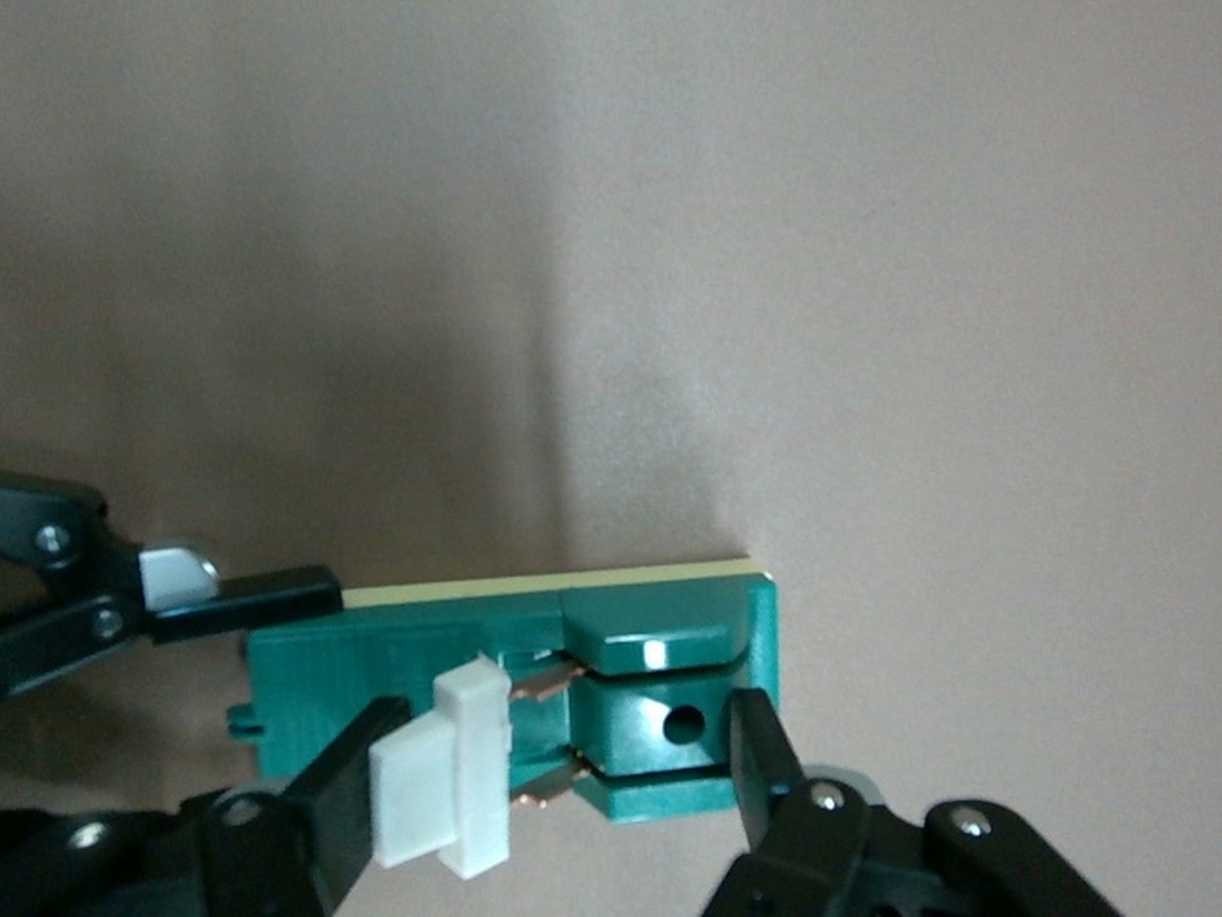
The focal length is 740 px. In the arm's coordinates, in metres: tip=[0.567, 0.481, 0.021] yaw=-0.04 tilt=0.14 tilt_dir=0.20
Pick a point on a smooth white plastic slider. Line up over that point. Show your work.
Smooth white plastic slider: pixel (440, 772)
Spot straight below the gripper: (567, 730)
Error right in the image ≈ -0.024 m
Error up in the image ≈ 0.007 m (measured parallel to the ground, though from here the point appears below the landing spot)
Image right, in the arm's axes = (cos(yaw), sin(yaw)) = (cos(-0.04), sin(-0.04)) = (0.999, -0.040)
Image up, in the arm's axes = (-sin(yaw), cos(yaw)) = (0.040, 0.999)
Move = error right × image right + error up × image up = -0.024 × (0.999, -0.040) + 0.007 × (0.040, 0.999) = (-0.024, 0.008) m
Goal = tip + move = (0.567, 0.481) + (-0.024, 0.008) = (0.543, 0.489) m
Length of the move = √((-0.024)² + 0.008²) = 0.025 m
Lined up before moving (within 0.02 m)? 0.025 ≥ 0.02, so no
